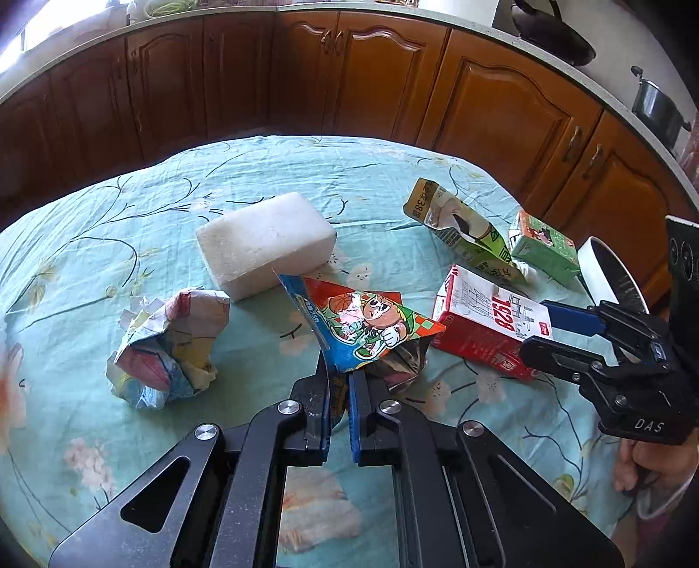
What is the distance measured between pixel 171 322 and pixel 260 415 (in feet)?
0.190

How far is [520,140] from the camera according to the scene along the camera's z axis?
0.499 meters

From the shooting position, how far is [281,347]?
144 millimetres

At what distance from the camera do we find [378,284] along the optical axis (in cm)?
18.1

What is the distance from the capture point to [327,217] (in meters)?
0.214

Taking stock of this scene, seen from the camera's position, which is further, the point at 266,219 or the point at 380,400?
the point at 266,219

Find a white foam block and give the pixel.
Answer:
(266,244)

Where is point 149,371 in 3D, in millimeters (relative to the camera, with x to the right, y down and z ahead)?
(-71, 32, 81)

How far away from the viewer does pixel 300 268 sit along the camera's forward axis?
0.168 meters

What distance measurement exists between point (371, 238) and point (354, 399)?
0.146 metres

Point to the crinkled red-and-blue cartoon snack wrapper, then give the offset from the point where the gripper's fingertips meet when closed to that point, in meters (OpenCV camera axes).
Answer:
(371,332), offset (0.014, -0.017, -0.024)

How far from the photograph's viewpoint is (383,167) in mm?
282

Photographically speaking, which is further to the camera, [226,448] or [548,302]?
[548,302]

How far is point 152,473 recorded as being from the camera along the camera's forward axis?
0.045 metres

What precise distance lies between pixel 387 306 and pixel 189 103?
1346mm

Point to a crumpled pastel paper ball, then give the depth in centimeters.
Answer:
[170, 349], 10.1 centimeters

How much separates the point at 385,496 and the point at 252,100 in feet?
5.001

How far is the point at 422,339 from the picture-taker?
108 mm

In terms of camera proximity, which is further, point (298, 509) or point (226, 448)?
point (298, 509)

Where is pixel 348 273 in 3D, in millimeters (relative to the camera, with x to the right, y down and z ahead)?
(8, -9, 183)

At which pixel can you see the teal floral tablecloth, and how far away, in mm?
(130, 227), 178 mm
